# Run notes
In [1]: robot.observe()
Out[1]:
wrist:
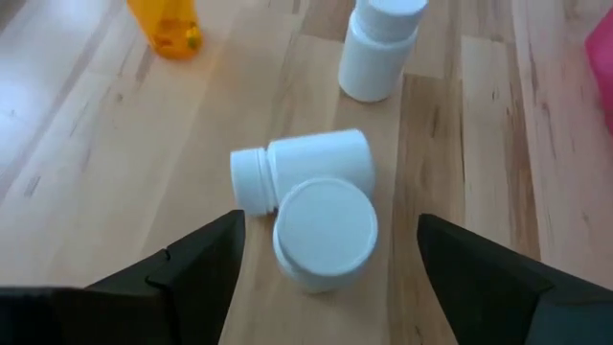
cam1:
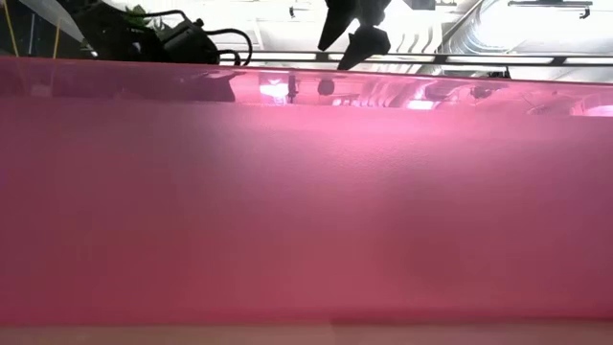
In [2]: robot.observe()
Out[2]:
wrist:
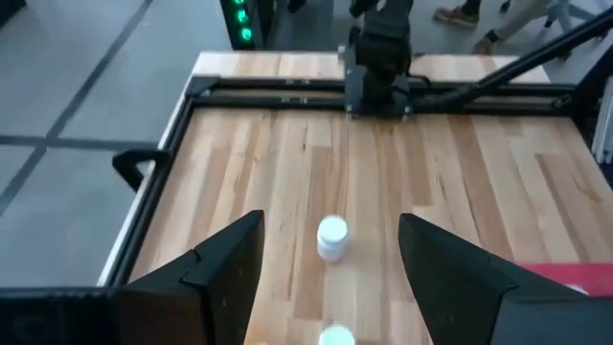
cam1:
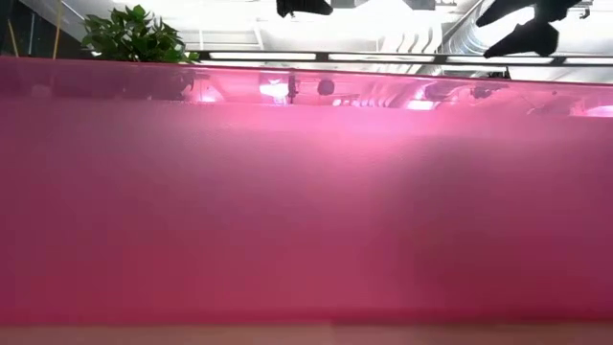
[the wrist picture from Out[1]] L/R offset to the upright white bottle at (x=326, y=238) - 0.4cm to the left
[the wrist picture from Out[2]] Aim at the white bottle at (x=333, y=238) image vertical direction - down
